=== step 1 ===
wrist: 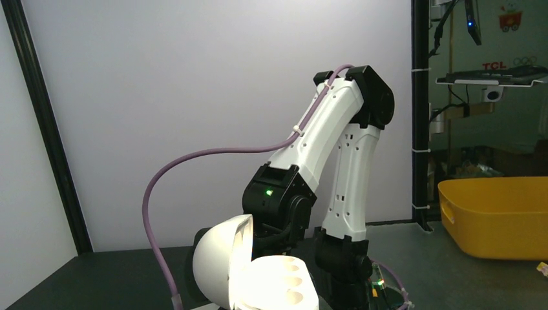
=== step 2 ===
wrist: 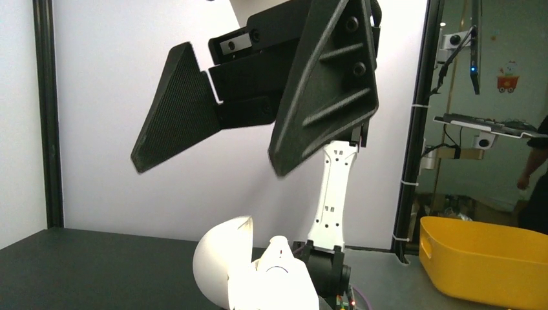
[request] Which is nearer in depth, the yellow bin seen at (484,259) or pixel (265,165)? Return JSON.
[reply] {"value": "yellow bin seen at (484,259)"}
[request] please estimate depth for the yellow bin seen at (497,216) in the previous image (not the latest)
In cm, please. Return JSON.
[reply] {"value_cm": 54.8}
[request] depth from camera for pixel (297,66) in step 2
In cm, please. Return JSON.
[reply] {"value_cm": 11.6}
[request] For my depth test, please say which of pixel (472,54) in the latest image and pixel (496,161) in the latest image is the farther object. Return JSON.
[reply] {"value": "pixel (496,161) in the latest image"}
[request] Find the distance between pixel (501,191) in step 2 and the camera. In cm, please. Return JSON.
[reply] {"value_cm": 255.6}
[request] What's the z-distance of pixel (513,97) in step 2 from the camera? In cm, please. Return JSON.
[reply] {"value_cm": 230.3}
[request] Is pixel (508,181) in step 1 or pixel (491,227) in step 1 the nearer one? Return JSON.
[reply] {"value": "pixel (491,227) in step 1"}
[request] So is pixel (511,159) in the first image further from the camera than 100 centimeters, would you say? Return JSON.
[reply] {"value": true}
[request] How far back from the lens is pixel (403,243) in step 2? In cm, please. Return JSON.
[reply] {"value_cm": 77.8}
